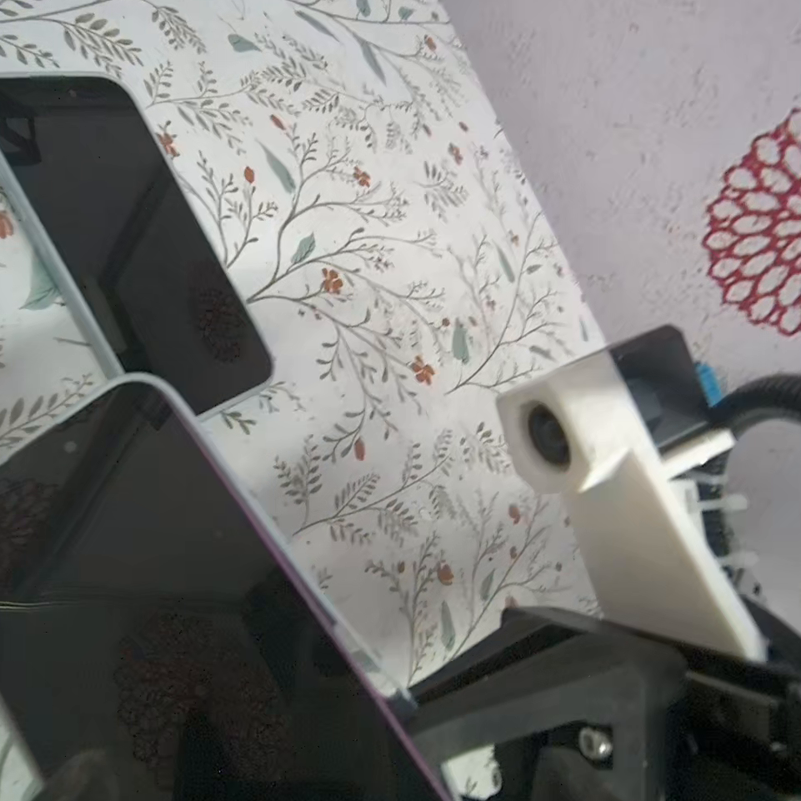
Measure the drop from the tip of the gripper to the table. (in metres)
Roughly 0.127 m
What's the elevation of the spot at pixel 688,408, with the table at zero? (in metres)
Roughly 0.159 m
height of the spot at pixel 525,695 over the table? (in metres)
Roughly 0.121 m
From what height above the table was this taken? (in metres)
Roughly 0.214 m
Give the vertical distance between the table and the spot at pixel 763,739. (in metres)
Roughly 0.159 m
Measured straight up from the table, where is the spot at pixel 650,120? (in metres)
Roughly 0.085 m
